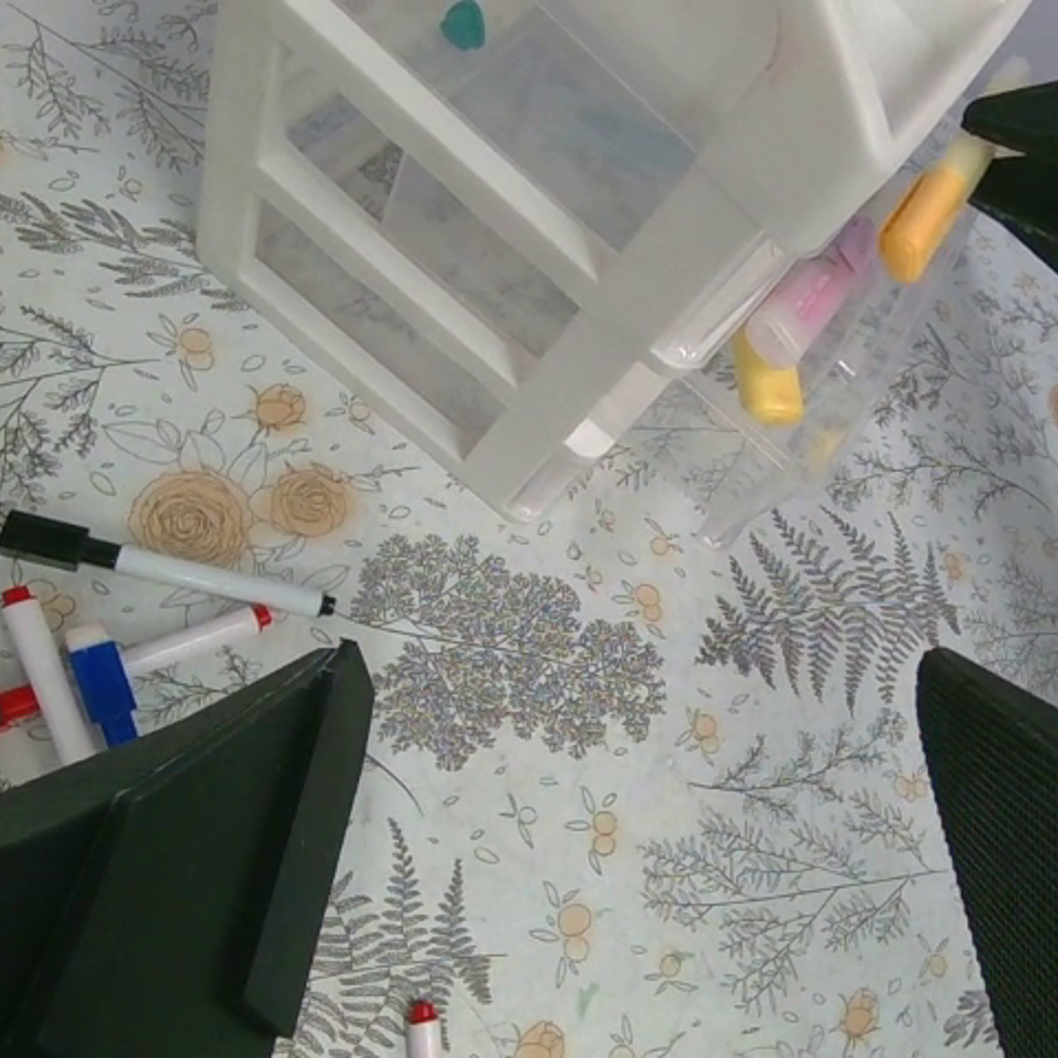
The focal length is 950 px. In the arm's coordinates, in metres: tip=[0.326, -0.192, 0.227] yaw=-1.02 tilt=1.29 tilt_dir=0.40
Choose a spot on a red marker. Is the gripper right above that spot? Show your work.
Red marker: at (422, 1019)
Spot straight below the gripper: (355, 800)
Gap right in the picture ~ 0.028 m
Gap up in the picture ~ -0.070 m
Picture right, in the arm's axes = (cos(yaw), sin(yaw)) = (cos(-1.02), sin(-1.02)) = (0.523, -0.852)
Picture up, in the arm's axes = (-sin(yaw), cos(yaw)) = (0.852, 0.523)
Move = gap right * picture right + gap up * picture up = 0.028 * (0.523, -0.852) + (-0.070) * (0.852, 0.523) = (-0.045, -0.060) m
Goal = tip + move = (0.326, -0.192) + (-0.045, -0.060) = (0.281, -0.252) m
Distance to move = sqrt((-0.045)**2 + (-0.060)**2) = 0.075 m
Lined up (within 0.02 m)? 0.075 >= 0.02, so no
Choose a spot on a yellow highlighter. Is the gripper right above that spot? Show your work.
Yellow highlighter: at (922, 219)
Spot straight below the gripper: (355, 800)
Gap right in the picture ~ 0.148 m
Gap up in the picture ~ 0.195 m
Picture right, in the arm's axes = (cos(yaw), sin(yaw)) = (cos(-1.02), sin(-1.02)) = (0.523, -0.852)
Picture up, in the arm's axes = (-sin(yaw), cos(yaw)) = (0.852, 0.523)
Move = gap right * picture right + gap up * picture up = 0.148 * (0.523, -0.852) + 0.195 * (0.852, 0.523) = (0.244, -0.024) m
Goal = tip + move = (0.326, -0.192) + (0.244, -0.024) = (0.570, -0.216) m
Distance to move = sqrt(0.244**2 + (-0.024)**2) = 0.245 m
Lined up (within 0.02 m)? 0.245 >= 0.02, so no
